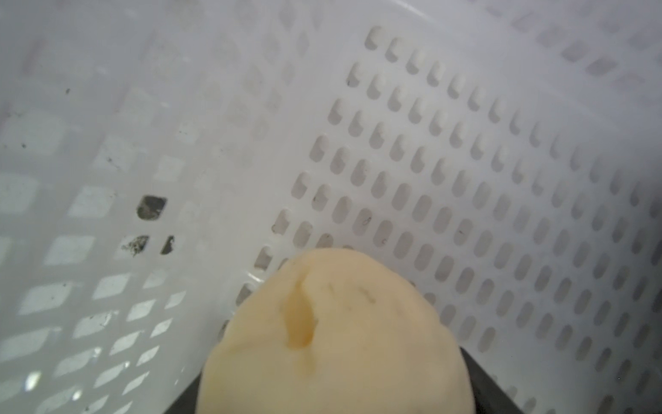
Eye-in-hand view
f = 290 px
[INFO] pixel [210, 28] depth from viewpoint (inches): 2.5
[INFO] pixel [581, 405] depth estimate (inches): 4.7
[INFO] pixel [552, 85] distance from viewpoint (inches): 4.3
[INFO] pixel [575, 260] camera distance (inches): 4.6
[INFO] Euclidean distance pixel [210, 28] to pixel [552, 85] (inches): 4.9
